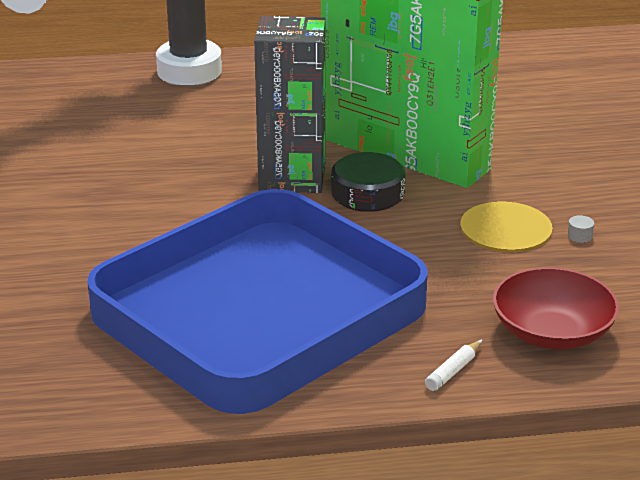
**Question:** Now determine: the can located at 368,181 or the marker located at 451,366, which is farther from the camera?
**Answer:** the can

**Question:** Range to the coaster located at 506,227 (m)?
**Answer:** approximately 1.57m

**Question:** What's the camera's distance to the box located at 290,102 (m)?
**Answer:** approximately 1.58m

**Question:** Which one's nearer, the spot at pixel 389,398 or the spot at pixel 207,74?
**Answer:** the spot at pixel 389,398

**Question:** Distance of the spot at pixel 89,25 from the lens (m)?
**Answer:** approximately 4.22m

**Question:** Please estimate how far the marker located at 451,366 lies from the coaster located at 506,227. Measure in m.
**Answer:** approximately 0.28m

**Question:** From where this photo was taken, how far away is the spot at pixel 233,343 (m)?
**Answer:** approximately 1.39m

